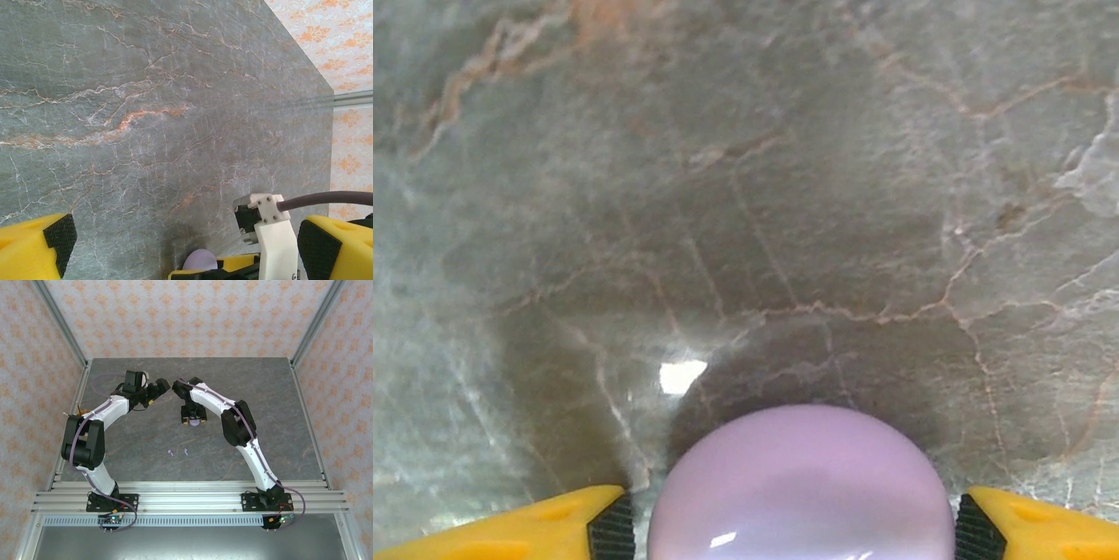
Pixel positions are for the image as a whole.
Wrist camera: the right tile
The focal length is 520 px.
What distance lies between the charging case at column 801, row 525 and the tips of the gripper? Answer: 0.9 inches
